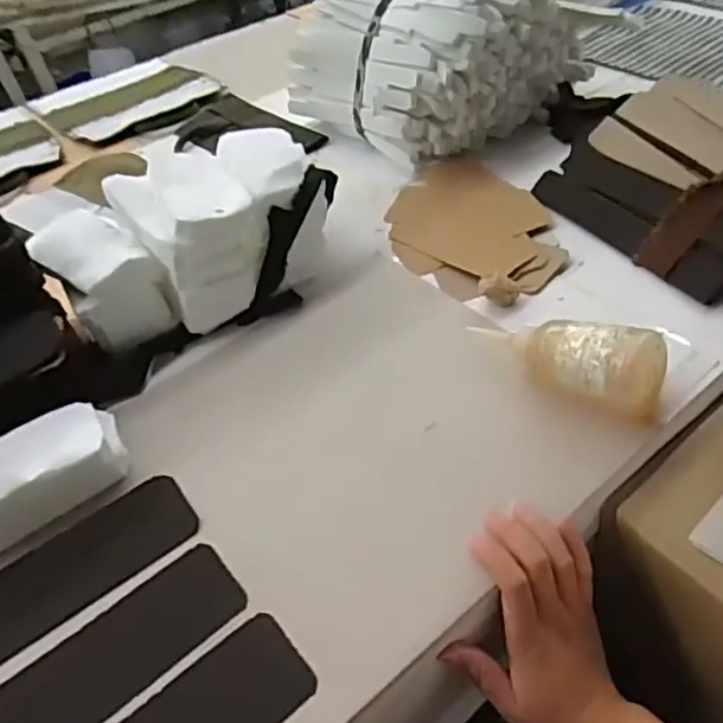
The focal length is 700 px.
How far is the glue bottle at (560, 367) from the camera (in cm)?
55.2
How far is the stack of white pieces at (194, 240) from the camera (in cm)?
70.1
